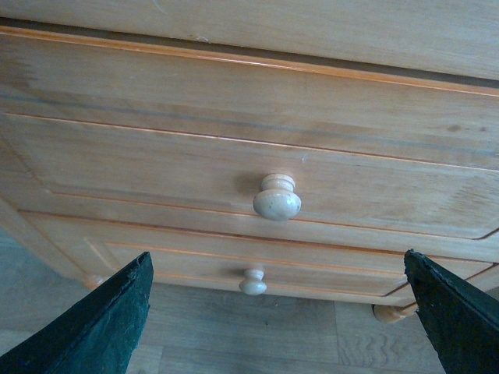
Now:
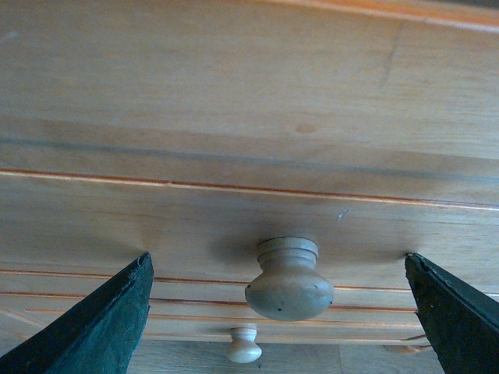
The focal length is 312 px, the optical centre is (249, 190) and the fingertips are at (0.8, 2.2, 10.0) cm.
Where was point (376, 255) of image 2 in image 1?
[329, 190]
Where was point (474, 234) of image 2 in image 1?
[379, 174]
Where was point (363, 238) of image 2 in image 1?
[318, 176]
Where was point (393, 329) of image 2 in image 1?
[367, 276]
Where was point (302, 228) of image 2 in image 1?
[284, 167]
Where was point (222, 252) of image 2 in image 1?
[241, 185]
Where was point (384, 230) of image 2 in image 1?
[328, 170]
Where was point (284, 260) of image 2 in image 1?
[274, 184]
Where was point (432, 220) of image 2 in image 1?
[352, 163]
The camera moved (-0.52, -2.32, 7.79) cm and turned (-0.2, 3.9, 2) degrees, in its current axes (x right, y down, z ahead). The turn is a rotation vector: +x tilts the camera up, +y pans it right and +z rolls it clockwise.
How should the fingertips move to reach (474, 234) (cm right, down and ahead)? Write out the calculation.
Match in image 1: (379, 174)
Lens distortion: small
Corrected for the turn = (379, 174) rotated by (0.2, -3.9, -2) degrees = (354, 169)
Disparity in x = 354 - 474 = -120 px
Pixels from centre = 354 - 249 = 105 px
Depth = (focal length * move right - pixels from centre * move ahead) / disparity = (312 * (-0.52) - 105 * 7.79) / (-120) = (-162.24 - 817.95) / (-120) = -980.19 / (-120) = 8.2 cm
Right of the camera = (x - centre x) * depth / focal length = (474 - 249) * 8.2 / 312 = 5.9 cm
Down from the camera = (y - centre y) * depth / focal length = (234 - 190) * 8.2 / 312 = 1.2 cm
Offset = (right, down, depth) - fingertips = (5.9, 1.2, 8.2) - (0.8, 2.2, 10.0) = (5.1, -1.0, -1.8) cm
Would the fingertips close on that exact spot? no
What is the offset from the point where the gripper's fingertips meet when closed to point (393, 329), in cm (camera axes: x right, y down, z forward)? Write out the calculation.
Match in image 1: (367, 276)
Lens distortion: small
Corrected for the turn = (367, 276) rotated by (0.2, -3.9, -2) degrees = (346, 269)
Disparity in y = 269 - 329 = -60 px
Pixels from centre = 269 - 190 = 79 px
Depth = (focal length * move down - pixels from centre * move ahead) / disparity = (312 * (-2.32) - 79 * 7.79) / (-60) = (-723.84 - 615.41) / (-60) = -1339.25 / (-60) = 22.3 cm
Right of the camera = (x - centre x) * depth / focal length = (393 - 249) * 22.3 / 312 = 10.3 cm
Down from the camera = (y - centre y) * depth / focal length = (329 - 190) * 22.3 / 312 = 9.9 cm
Offset = (right, down, depth) - fingertips = (10.3, 9.9, 22.3) - (0.8, 2.2, 10.0) = (9.5, 7.7, 12.3) cm
Would the fingertips close on that exact spot? no
